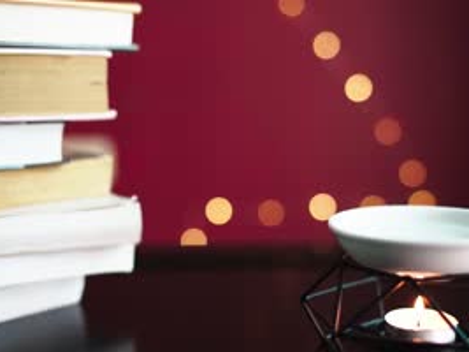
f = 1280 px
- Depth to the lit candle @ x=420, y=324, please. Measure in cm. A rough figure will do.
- 69 cm
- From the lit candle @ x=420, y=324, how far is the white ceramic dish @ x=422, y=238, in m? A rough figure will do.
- 0.05 m
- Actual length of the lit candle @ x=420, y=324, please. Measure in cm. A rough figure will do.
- 4 cm
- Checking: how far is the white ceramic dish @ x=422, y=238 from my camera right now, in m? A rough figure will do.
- 0.68 m
